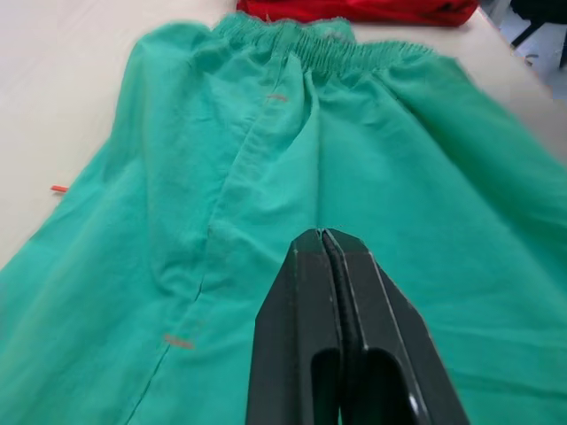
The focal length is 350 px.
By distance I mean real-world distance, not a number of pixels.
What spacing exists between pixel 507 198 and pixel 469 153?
0.102ft

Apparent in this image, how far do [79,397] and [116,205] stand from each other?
7.6 centimetres

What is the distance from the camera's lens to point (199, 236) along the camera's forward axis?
148mm

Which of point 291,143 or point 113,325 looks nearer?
point 113,325

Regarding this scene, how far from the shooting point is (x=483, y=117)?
185 millimetres

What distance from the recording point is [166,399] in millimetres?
108

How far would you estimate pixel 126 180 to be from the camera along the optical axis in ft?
0.532

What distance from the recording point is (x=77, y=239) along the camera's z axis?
0.140 meters

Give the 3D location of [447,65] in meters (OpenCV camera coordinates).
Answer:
(0.107, -0.095, 0.224)

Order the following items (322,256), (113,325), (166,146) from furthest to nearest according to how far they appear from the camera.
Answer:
(166,146), (113,325), (322,256)

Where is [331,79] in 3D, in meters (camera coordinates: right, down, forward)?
(0.033, -0.089, 0.234)

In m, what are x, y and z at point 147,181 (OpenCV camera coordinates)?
(-0.062, -0.014, 0.161)

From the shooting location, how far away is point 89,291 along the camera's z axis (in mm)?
127

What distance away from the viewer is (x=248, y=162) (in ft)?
0.574

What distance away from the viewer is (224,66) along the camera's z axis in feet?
0.764

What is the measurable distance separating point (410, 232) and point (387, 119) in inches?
3.01

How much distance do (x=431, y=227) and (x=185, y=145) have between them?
0.126 meters

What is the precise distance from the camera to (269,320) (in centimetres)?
6.3

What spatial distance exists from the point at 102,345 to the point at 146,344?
0.015 meters

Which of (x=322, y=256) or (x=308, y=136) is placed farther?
(x=308, y=136)

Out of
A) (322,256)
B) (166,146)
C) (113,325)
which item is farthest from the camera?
(166,146)

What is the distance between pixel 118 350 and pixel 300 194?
96mm
